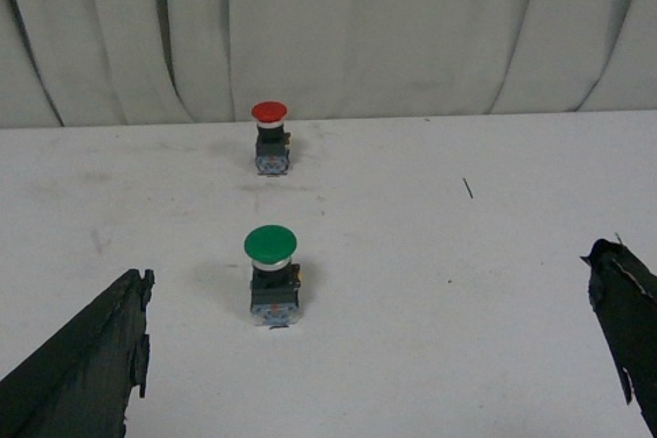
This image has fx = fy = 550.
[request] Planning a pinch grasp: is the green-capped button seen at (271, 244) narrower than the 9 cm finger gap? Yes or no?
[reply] Yes
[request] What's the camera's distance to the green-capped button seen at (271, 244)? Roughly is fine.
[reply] 39 cm
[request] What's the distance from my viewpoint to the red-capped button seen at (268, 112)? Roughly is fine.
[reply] 57 cm
